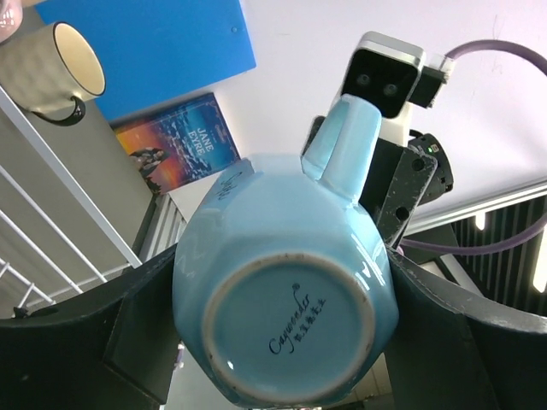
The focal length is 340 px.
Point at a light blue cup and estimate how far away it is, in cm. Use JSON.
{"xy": [285, 307], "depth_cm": 8.5}
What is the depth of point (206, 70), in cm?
59.7
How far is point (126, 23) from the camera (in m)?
0.529
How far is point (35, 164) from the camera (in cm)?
39.8
